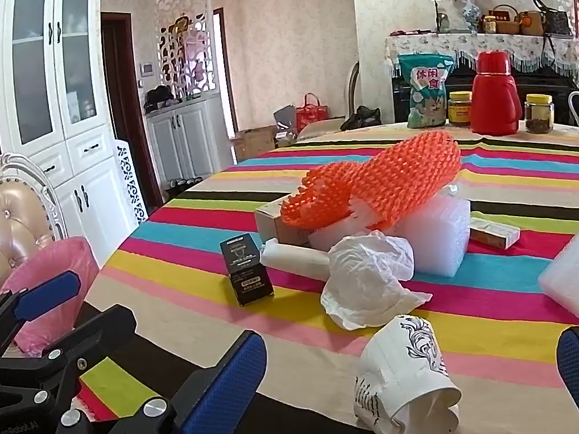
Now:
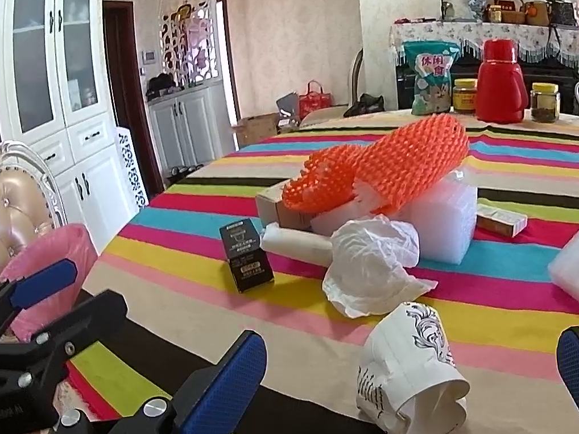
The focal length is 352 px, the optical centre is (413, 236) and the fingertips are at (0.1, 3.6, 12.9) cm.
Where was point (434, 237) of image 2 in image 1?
[428, 251]
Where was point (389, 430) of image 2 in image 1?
out of view
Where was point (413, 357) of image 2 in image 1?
[407, 367]
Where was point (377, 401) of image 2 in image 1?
[373, 409]
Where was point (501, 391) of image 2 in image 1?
[493, 397]
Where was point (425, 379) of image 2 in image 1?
[417, 387]
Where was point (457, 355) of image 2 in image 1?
[449, 365]
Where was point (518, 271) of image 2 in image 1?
[510, 282]
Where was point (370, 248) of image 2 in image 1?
[366, 263]
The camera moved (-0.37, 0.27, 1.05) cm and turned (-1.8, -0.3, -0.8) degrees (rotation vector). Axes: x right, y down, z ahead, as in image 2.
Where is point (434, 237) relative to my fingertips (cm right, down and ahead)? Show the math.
Match in image 1: (428, 251)
Lens distortion: small
With the camera's turn undone = (428, 251) rotated by (1.8, 0.3, 0.8) degrees = (430, 240)
Parallax in x = 430 − 434 = -4 px, too small to triangulate
Depth by eye ≈ 33.3 cm
Right of the camera = (x − centre x) × depth / focal length = (434 − 413) × 33.3 / 352 = 2.0 cm
Down from the camera = (y − centre y) × depth / focal length = (237 − 236) × 33.3 / 352 = 0.1 cm
From the fingertips = (right, down, depth) − fingertips = (2.0, 0.1, 33.3) − (0.1, 3.6, 12.9) = (1.9, -3.5, 20.4) cm
Between the fingers? no
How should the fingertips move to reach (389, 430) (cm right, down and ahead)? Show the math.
Match in image 1: out of view, so can't triangulate
Depth by eye ≈ 16.6 cm
Right of the camera ≈ -1.3 cm
Down from the camera ≈ 10.3 cm
From the fingertips = (right, down, depth) − fingertips = (-1.3, 10.3, 16.6) − (0.1, 3.6, 12.9) = (-1.4, 6.7, 3.7) cm
Between the fingers? no
